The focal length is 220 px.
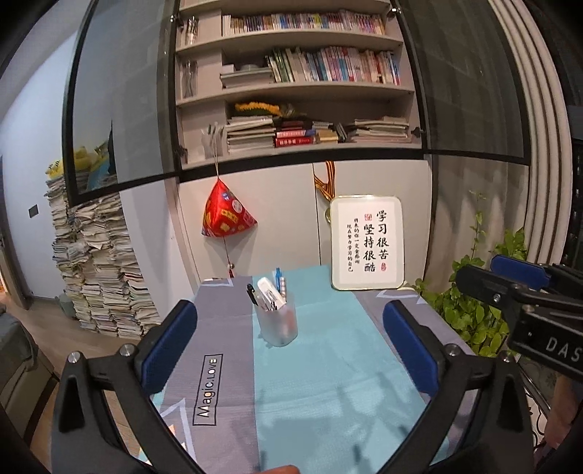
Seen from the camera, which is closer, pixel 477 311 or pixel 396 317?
pixel 396 317

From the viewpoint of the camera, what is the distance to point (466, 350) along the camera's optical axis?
11.21 inches

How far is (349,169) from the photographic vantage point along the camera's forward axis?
2.620 ft

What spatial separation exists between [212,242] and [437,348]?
0.87 metres

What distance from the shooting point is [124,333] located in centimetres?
101.2

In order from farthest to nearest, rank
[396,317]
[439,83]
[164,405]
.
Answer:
[439,83]
[164,405]
[396,317]

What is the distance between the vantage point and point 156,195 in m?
0.70

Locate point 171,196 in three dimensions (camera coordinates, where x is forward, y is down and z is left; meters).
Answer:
(0.738, -0.155, 0.455)

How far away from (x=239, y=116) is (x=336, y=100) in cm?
48.5

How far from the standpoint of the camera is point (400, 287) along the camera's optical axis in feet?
1.73

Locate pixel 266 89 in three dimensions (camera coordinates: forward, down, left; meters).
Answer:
(0.714, -0.569, 0.101)

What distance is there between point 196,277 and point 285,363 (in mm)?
670

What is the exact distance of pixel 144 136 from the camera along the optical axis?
619 mm

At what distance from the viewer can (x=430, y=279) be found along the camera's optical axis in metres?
1.03

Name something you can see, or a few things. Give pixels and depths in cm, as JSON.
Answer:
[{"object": "pens", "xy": [272, 294], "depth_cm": 40.8}, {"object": "table", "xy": [339, 365], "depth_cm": 33.9}, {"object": "pen cup", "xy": [278, 321], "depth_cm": 37.9}]

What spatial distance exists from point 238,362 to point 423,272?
1000 millimetres

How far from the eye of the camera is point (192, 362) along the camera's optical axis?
0.36 metres

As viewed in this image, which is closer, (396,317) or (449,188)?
(396,317)
